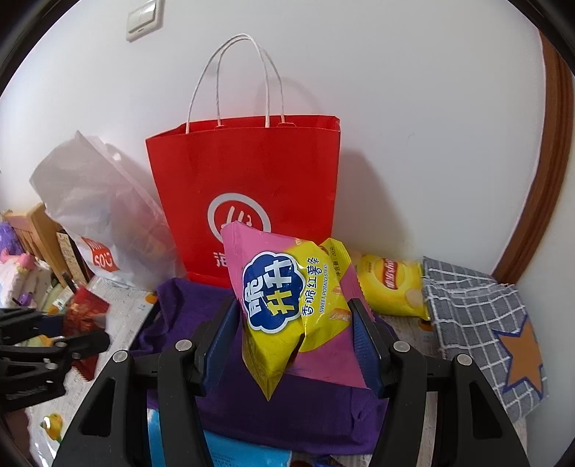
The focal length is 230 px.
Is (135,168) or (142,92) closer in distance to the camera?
(142,92)

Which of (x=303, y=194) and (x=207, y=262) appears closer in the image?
(x=303, y=194)

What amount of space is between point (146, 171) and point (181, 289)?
24.9 cm

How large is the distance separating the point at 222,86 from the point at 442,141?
0.358 meters

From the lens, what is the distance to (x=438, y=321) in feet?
0.837

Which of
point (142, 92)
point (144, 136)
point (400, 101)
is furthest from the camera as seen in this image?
point (144, 136)

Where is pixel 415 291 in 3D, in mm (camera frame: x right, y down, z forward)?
(214, 95, 324)

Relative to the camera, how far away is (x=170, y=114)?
1.040ft

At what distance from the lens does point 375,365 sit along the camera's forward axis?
6.4cm

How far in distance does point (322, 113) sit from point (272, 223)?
0.182 metres

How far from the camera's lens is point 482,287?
327 millimetres

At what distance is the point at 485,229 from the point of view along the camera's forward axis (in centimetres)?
33.8

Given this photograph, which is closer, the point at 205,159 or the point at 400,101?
the point at 205,159

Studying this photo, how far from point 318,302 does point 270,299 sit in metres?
0.021

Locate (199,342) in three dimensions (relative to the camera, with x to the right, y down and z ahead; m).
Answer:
(-0.033, 0.040, 0.072)

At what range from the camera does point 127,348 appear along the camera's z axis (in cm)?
26.2

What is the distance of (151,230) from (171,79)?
26.4 centimetres

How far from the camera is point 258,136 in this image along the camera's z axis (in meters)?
0.202

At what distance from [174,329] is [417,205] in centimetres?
45.7

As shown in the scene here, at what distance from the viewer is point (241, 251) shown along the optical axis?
0.116 m

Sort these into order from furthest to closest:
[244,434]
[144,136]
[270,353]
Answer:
1. [144,136]
2. [244,434]
3. [270,353]

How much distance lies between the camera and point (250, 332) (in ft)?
0.306

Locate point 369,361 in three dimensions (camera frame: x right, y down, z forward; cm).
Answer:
(3.0, 4.7, 7.0)
